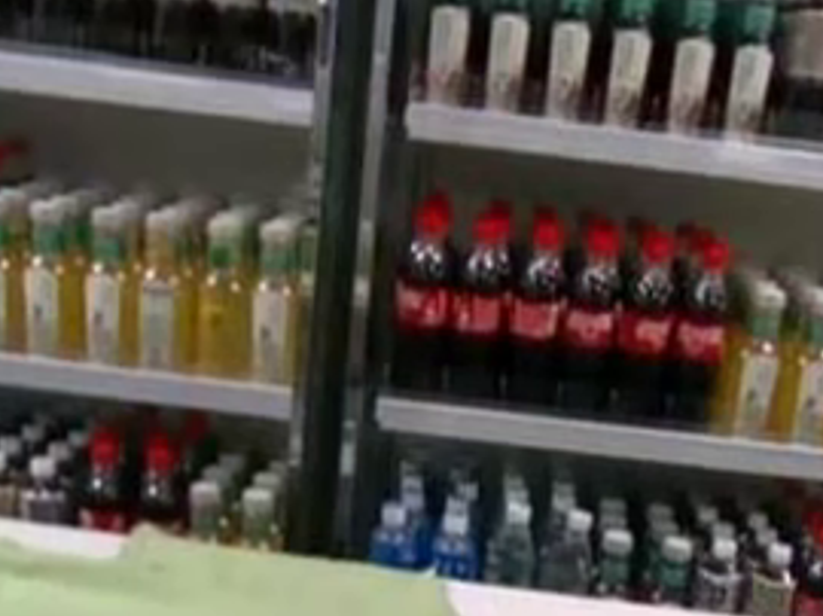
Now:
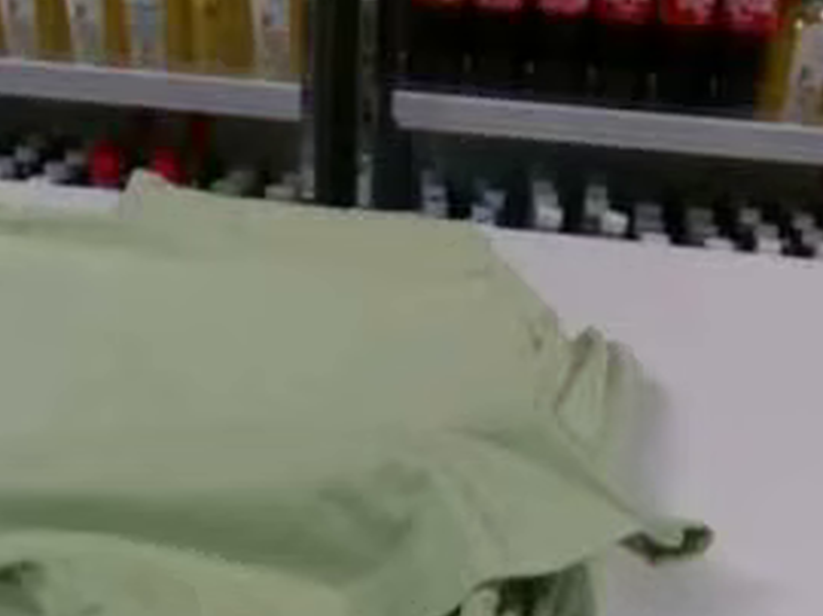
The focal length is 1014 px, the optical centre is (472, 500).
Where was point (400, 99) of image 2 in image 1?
[383, 404]
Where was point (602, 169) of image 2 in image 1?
[568, 466]
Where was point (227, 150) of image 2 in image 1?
[220, 437]
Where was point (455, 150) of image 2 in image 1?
[433, 445]
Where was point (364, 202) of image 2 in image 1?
[344, 496]
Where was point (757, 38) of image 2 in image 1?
[708, 364]
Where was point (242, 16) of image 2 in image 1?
[244, 329]
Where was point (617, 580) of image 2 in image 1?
out of view
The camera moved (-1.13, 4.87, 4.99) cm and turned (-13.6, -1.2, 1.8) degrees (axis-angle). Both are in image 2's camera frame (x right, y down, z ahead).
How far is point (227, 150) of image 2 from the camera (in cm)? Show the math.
Match in image 1: (220, 437)
Lens distortion: small
Without the rotation = (220, 437) rotated by (13.6, 1.2, -1.8) degrees = (226, 196)
Disparity in y = 196 - 150 = 46 px
Pixels from centre = 196 - 500 = -304 px
Depth = (focal length * move down - pixels from centre * move ahead) / disparity = (1014 * 4.87 - (-304) * 4.99) / 46 = (4938.18 - (-1516.96)) / 46 = 6455.14 / 46 = 140.3 cm
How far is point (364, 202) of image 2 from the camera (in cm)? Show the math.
Match in image 1: (344, 496)
Lens distortion: small
Without the rotation = (344, 496) rotated by (13.6, 1.2, -1.8) degrees = (358, 255)
Disparity in y = 255 - 202 = 53 px
Pixels from centre = 255 - 500 = -245 px
Depth = (focal length * move down - pixels from centre * move ahead) / disparity = (1014 * 4.87 - (-245) * 4.99) / 53 = (4938.18 - (-1222.55)) / 53 = 6160.73 / 53 = 116.2 cm
